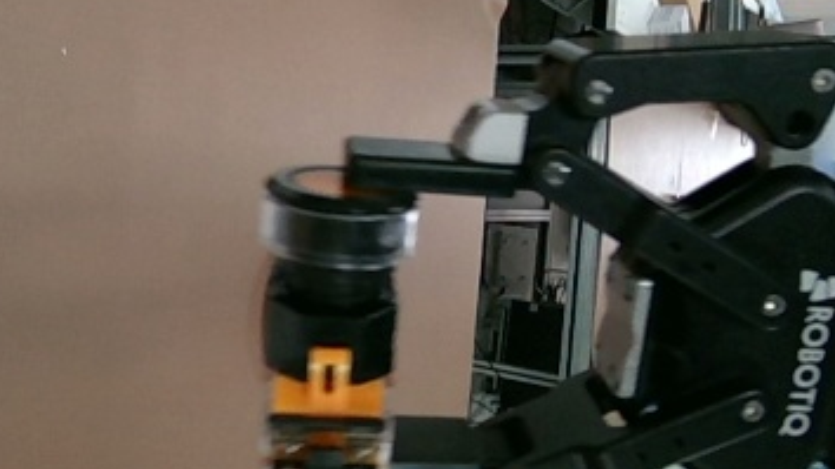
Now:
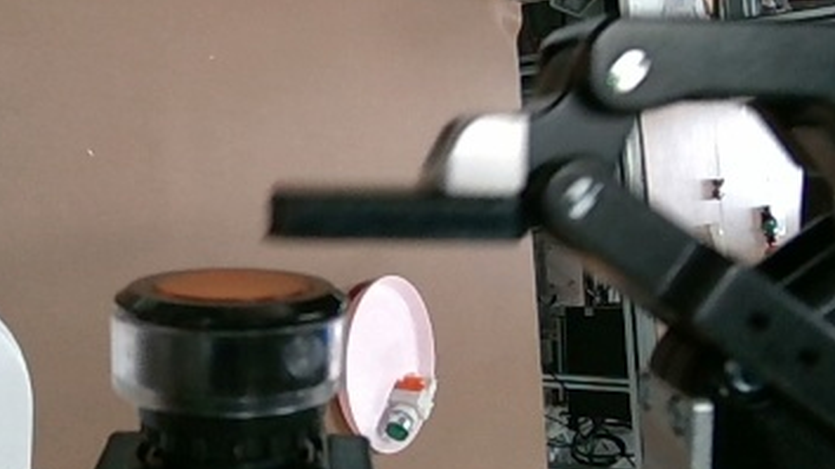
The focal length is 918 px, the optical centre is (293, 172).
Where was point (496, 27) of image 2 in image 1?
[481, 5]
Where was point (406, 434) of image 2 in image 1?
hidden
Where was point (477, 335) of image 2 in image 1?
[417, 299]
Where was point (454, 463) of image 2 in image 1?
hidden
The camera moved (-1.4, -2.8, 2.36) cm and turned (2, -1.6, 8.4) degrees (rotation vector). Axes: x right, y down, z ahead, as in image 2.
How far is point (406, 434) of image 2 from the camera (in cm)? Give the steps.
Same point in image 1: hidden, so can't triangulate
Depth ~ 96.5 cm
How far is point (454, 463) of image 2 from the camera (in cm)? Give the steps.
Same point in image 1: hidden, so can't triangulate
Depth ~ 107.6 cm
